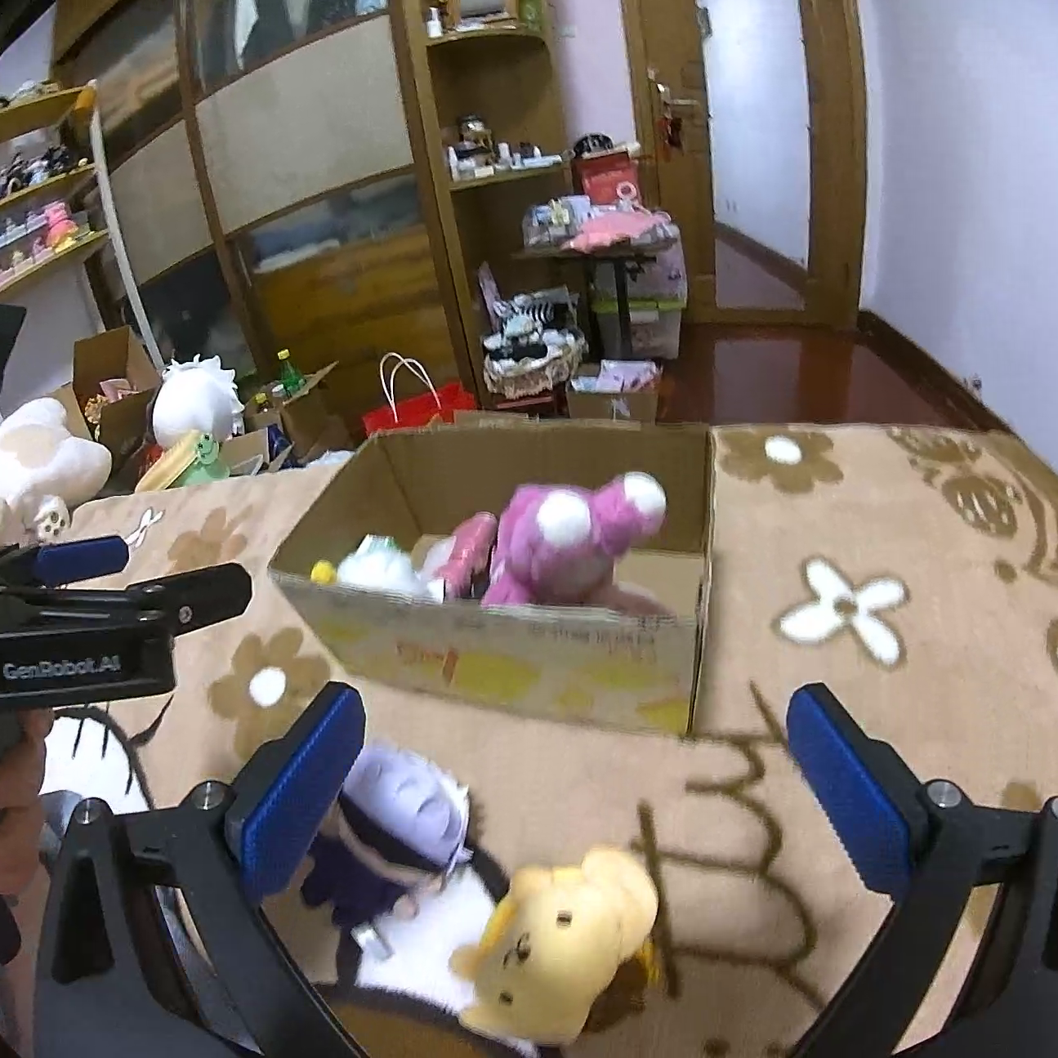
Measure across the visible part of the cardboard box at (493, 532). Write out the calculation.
Physical span: about 17.9 cm
Edges: (478, 703), (503, 421)
Span in the image = sqrt((503 - 478)^2 + (703 - 421)^2) = 283 px
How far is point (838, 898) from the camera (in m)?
0.180
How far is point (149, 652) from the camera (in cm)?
8.6
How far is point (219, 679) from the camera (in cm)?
32.7
